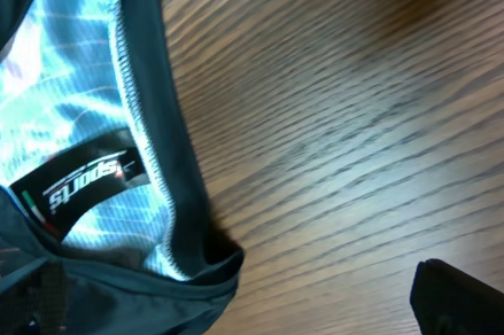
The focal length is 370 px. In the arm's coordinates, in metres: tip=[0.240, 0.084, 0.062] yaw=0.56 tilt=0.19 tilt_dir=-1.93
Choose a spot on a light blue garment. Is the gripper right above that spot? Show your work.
Light blue garment: at (54, 104)
Going straight down, the gripper lands at: (266, 138)
Offset right in the image ≈ -0.084 m
Offset up in the image ≈ 0.015 m
Image right, in the arm's axes = (cos(yaw), sin(yaw)) = (cos(0.56), sin(0.56)) = (0.847, 0.531)
Image up, in the arm's axes = (-sin(yaw), cos(yaw)) = (-0.531, 0.847)
Move = offset right · image right + offset up · image up = -0.084 · (0.847, 0.531) + 0.015 · (-0.531, 0.847) = (-0.079, -0.032) m
Goal = tip + move = (0.240, 0.084) + (-0.079, -0.032) = (0.161, 0.052) m
Length of the move = √((-0.079)² + (-0.032)²) = 0.085 m
Lined up (within 0.02 m)? 0.085 ≥ 0.02, so no
